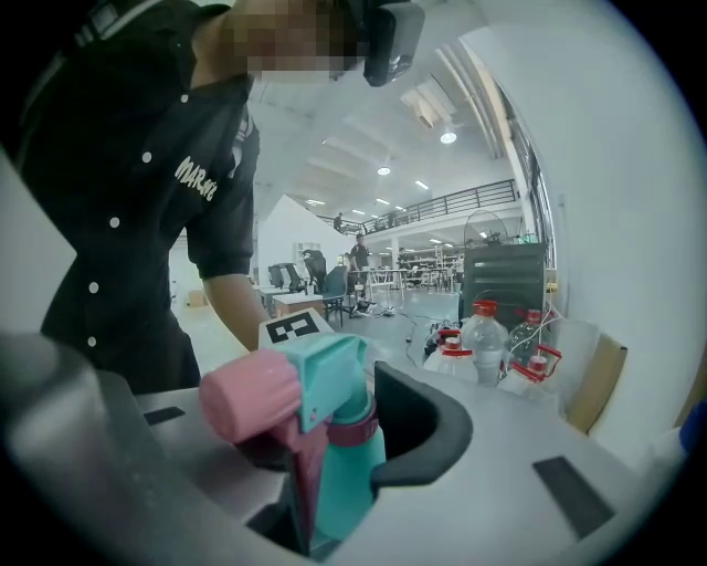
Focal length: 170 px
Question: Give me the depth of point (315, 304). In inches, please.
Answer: 69.0

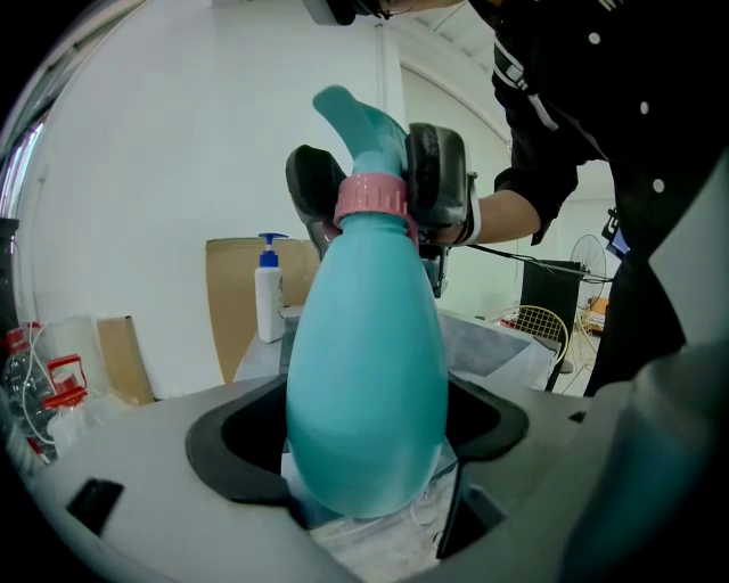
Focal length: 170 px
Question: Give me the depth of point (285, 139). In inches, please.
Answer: 17.7

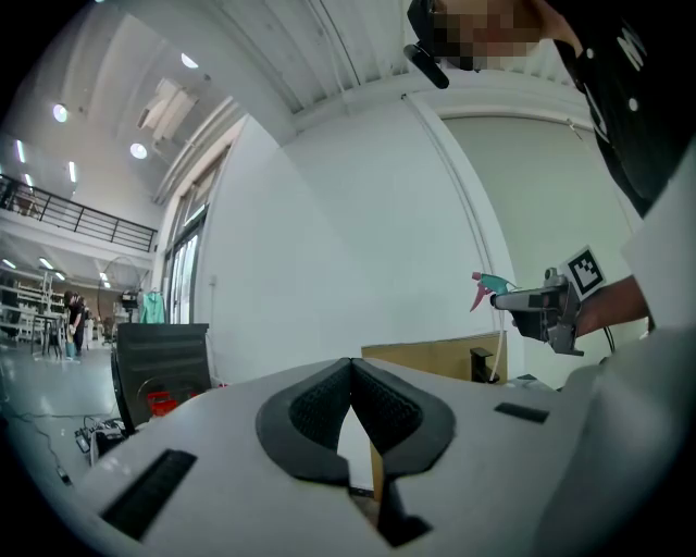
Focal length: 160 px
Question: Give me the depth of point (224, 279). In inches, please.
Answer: 46.4

